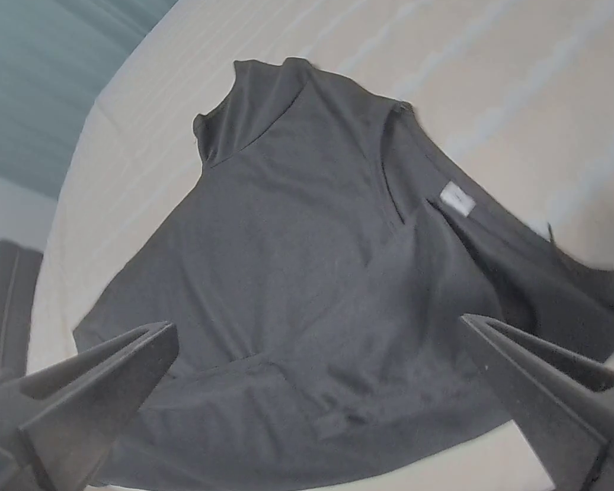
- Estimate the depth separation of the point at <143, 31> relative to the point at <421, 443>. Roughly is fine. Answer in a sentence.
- The point at <143, 31> is farther by 982 mm.
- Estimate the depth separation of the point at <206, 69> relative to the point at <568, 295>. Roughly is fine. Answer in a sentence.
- The point at <206, 69> is farther by 345 mm.
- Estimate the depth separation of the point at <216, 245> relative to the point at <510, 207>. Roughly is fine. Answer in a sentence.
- The point at <216, 245> is farther by 149 mm.
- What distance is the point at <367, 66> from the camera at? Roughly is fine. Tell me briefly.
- About 260 mm.
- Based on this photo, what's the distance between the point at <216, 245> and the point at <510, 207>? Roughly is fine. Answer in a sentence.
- They're about 267 mm apart.
